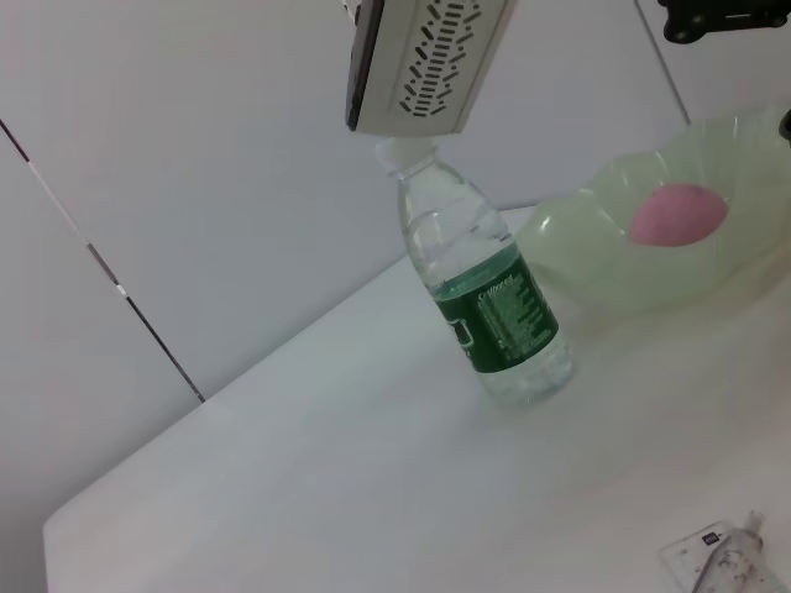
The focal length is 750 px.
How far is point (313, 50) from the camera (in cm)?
88.3
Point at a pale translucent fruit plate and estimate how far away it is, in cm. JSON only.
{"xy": [577, 247], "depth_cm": 58.1}
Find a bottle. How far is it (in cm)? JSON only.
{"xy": [462, 250], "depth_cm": 42.3}
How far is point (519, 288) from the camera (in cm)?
43.1
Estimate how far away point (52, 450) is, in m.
0.80
